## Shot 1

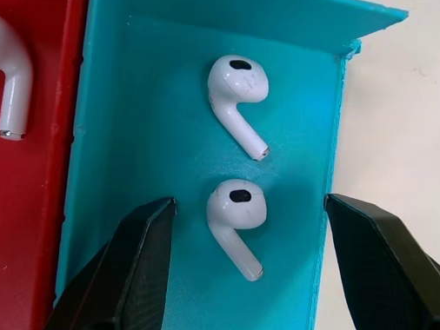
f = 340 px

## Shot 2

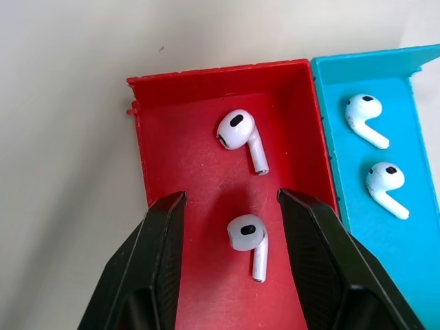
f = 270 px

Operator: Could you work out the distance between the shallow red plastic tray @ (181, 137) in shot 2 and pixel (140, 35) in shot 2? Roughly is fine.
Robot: approximately 0.06 m
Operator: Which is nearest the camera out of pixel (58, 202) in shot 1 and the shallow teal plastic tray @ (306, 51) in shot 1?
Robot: pixel (58, 202) in shot 1
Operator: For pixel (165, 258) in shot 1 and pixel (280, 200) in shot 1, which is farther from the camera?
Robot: pixel (280, 200) in shot 1
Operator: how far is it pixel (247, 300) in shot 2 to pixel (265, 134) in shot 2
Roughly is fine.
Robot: approximately 0.09 m
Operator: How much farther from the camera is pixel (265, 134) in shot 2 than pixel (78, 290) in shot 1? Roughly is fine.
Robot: 0.08 m
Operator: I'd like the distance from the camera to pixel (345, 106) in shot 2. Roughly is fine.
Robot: approximately 0.15 m
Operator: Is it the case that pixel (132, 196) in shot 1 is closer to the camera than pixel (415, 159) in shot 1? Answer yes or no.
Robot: yes
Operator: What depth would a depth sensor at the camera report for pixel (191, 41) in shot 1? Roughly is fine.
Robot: approximately 0.11 m
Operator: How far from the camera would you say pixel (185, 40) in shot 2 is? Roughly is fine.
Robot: approximately 0.14 m
